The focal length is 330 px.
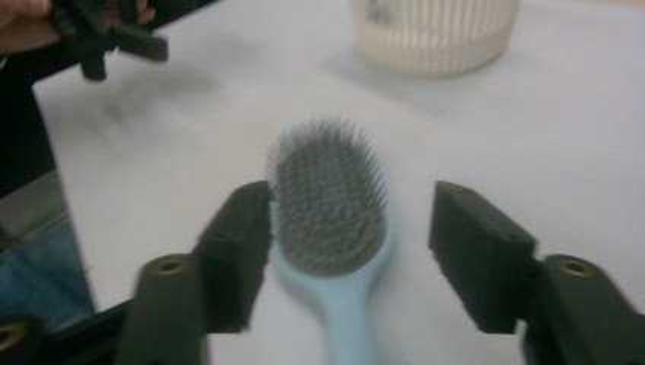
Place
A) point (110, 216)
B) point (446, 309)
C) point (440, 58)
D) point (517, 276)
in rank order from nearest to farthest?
1. point (517, 276)
2. point (446, 309)
3. point (110, 216)
4. point (440, 58)

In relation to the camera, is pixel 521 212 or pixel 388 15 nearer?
pixel 521 212

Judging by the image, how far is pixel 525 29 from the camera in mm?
309

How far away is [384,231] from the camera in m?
0.197

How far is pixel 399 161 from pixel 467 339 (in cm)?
11.9

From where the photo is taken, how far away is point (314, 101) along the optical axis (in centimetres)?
30.3

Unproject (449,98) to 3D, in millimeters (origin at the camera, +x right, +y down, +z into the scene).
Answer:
(103, -68, 266)

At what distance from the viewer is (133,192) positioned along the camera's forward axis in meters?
0.271

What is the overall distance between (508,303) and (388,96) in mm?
236

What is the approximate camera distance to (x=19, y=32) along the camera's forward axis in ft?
0.979

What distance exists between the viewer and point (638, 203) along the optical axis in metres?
0.178

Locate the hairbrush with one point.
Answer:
[327,199]

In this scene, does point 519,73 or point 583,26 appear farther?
point 583,26

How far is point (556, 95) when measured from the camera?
244mm

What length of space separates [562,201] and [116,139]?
1.232 ft

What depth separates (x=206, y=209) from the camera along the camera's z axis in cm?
24.1

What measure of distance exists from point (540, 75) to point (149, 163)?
336 millimetres

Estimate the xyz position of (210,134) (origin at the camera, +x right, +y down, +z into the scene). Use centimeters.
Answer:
(-10.2, -4.4, 30.2)
